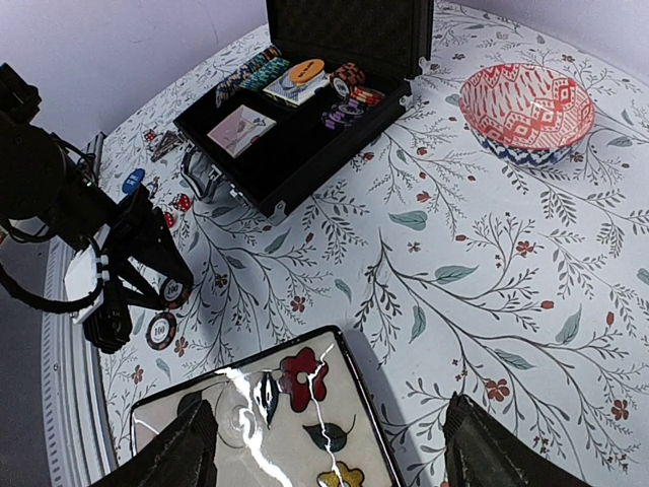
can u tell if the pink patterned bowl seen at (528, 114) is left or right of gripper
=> right
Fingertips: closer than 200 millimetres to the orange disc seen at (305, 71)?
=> No.
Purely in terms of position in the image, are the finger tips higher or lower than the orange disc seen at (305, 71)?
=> Lower.
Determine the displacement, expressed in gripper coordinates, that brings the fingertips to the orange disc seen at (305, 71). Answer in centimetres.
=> 2.5 to the left, 11.1 up, 38.7 forward
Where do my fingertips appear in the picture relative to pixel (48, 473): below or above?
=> Above.
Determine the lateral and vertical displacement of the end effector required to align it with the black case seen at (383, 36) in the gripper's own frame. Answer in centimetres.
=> 6.3 to the right, 15.1 up
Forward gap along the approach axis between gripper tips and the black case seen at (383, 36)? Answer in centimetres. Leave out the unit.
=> 33.2
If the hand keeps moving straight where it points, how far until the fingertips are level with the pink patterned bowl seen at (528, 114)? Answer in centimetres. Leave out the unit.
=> 23.5
